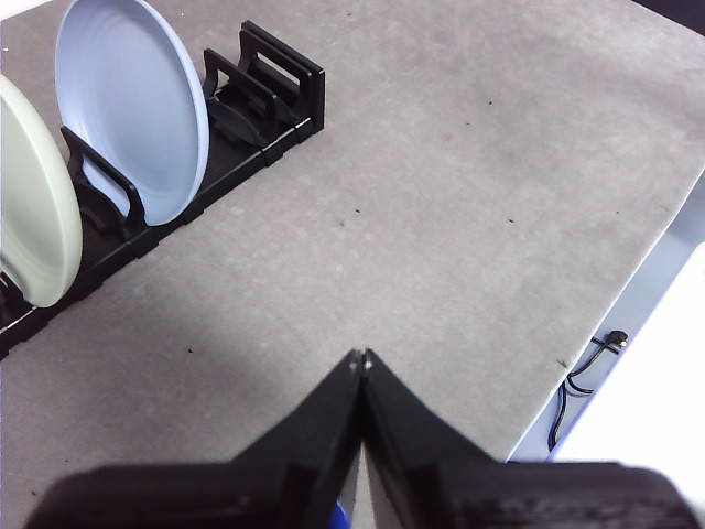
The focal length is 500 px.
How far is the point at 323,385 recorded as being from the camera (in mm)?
107

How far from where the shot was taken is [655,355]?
0.470 meters

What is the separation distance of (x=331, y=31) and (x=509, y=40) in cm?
25.0

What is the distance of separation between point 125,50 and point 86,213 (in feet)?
0.513

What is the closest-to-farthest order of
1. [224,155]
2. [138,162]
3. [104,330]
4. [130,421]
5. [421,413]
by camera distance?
[421,413] → [130,421] → [104,330] → [138,162] → [224,155]

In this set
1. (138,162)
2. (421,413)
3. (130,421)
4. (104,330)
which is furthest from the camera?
(138,162)

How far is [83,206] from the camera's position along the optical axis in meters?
0.486

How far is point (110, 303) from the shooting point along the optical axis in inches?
17.74

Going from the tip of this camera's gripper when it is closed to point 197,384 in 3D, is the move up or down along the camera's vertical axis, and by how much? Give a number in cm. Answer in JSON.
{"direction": "down", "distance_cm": 7.2}

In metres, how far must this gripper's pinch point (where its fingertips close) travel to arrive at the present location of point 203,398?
0.317

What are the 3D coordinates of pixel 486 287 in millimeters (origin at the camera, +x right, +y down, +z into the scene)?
(122, 21, 488)

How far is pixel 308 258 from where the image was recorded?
1.598 ft

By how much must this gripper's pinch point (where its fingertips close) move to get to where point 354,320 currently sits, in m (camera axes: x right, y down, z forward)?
(-0.006, 0.023, 0.323)

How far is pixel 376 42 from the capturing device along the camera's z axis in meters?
0.684

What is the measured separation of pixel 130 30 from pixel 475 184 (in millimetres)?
365

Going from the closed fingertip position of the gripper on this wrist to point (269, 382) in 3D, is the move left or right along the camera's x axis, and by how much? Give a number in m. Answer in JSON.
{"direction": "left", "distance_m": 0.077}

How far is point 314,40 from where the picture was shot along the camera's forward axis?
677 millimetres

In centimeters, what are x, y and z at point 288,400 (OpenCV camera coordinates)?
(-6.0, 11.2, 41.3)

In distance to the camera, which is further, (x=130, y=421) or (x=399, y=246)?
(x=399, y=246)

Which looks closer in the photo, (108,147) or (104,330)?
(104,330)

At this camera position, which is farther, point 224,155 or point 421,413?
point 224,155

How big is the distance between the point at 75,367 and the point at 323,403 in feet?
1.304

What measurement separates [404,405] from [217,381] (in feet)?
1.151

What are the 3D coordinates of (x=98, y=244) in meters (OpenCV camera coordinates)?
(-0.245, -0.020, 0.470)

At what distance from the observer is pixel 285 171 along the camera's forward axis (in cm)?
54.8

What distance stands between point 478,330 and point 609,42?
0.524m

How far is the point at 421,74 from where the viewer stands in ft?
2.145
